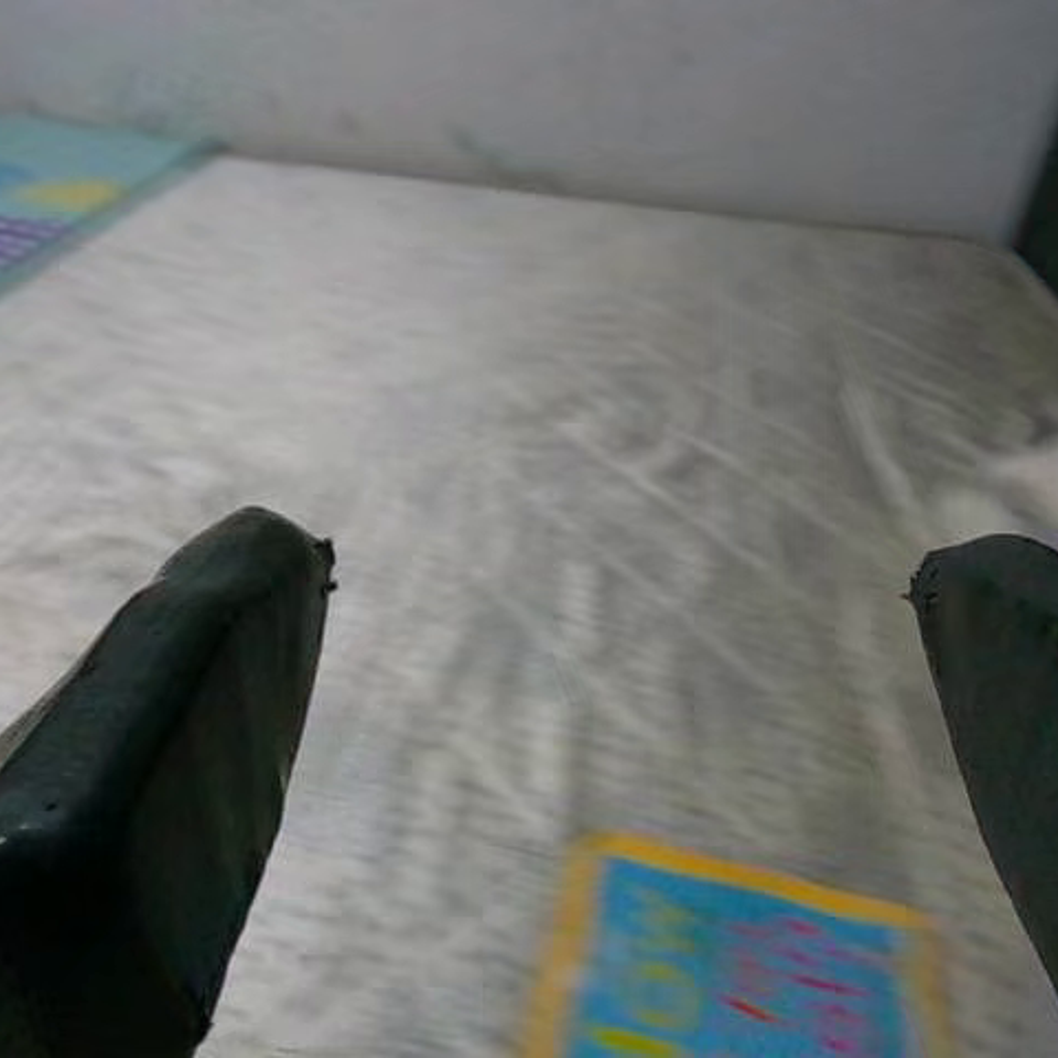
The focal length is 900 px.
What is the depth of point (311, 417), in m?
0.805
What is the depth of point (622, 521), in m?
0.720
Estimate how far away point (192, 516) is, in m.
0.685
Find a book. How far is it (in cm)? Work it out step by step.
Location: (752, 968)
Edge pixels: (547, 946), (926, 946)
Apparent size = 926 - 547 = 379 px
Physical size ≈ 19.5 cm
Distance = focal length * physical size / apparent size = 900 * 19.5 / 379 = 46.3 cm
